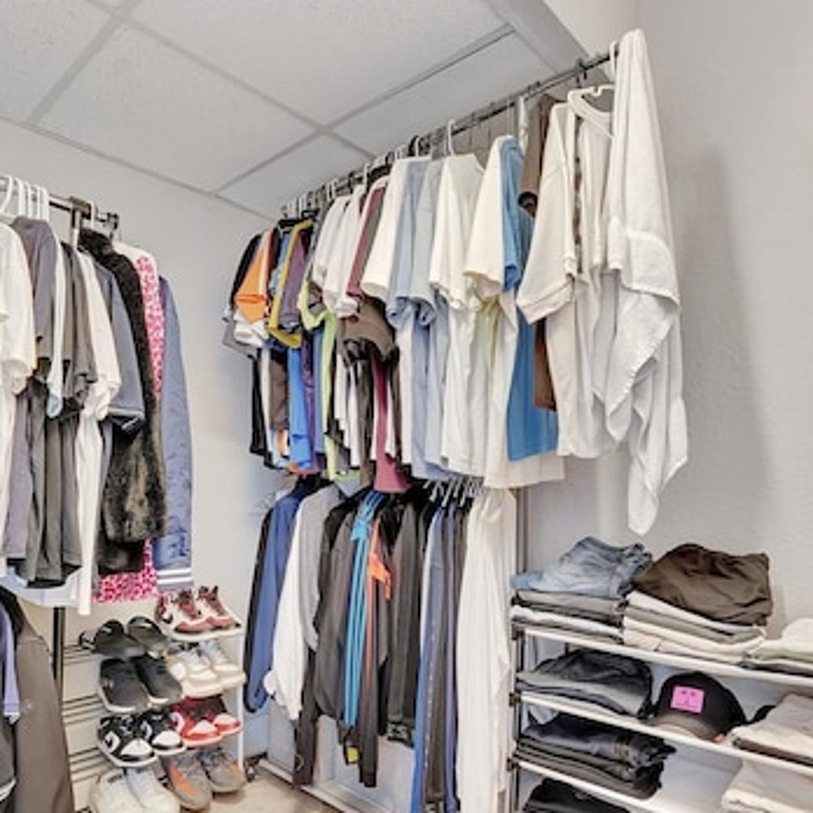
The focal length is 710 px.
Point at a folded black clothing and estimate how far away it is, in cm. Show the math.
Location: (594, 769)
Opposite edges: (515, 748), (657, 786)
Size in pixels = √((657 - 515)² + (786 - 748)²) = 147 px
Physical size ≈ 33.9 cm
Distance from the camera = focal length × physical size / size in pixels = 710 × 33.9 / 147 = 163.7 cm
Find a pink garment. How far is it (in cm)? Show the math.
Location: (157, 344)
Opposite edges: (129, 601), (155, 260)
Size in pixels = √((155 - 129)² + (601 - 260)²) = 342 px
Physical size ≈ 89.3 cm
Distance from the camera = focal length × physical size / size in pixels = 710 × 89.3 / 342 = 185.4 cm
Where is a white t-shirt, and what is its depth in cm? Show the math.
Location: (459, 309)
Opposite edges: (454, 155), (461, 473)
Size in pixels = √((461 - 454)² + (473 - 155)²) = 318 px
Physical size ≈ 76.0 cm
Distance from the camera = focal length × physical size / size in pixels = 710 × 76.0 / 318 = 169.7 cm
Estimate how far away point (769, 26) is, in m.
1.66
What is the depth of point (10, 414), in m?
1.54
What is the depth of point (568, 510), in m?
2.01
